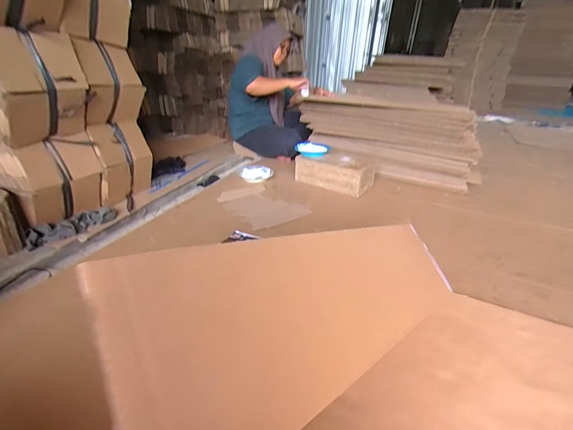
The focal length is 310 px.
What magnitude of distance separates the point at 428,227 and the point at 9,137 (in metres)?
1.578

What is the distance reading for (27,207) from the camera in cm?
114.0

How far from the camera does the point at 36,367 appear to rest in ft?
2.445

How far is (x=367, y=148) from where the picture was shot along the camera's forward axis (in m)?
1.822

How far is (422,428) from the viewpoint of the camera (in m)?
0.610

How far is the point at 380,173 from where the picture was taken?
1.818 m

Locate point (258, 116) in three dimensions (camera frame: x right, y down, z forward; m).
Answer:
(-0.166, -0.606, 1.952)

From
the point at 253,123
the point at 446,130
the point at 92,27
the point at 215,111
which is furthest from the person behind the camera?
the point at 215,111

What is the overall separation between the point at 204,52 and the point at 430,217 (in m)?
1.870

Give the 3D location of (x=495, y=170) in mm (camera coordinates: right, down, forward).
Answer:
(1363, -290, 1977)

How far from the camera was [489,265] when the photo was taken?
1122 mm

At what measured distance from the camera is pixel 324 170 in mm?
1640

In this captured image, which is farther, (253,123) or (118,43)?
(253,123)

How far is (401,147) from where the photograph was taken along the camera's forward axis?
5.629 ft

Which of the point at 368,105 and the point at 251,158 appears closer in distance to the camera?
the point at 368,105

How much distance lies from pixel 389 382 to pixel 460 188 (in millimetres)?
1304

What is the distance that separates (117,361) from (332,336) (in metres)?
0.331

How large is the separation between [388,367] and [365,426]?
148 mm

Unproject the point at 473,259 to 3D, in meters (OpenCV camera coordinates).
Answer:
(0.708, 0.169, 1.136)

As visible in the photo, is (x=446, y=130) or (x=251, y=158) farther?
(x=251, y=158)

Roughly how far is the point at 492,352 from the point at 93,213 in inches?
56.17

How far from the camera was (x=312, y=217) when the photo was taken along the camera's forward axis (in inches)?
56.03

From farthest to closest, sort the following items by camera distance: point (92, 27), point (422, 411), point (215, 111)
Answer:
point (215, 111) > point (92, 27) > point (422, 411)
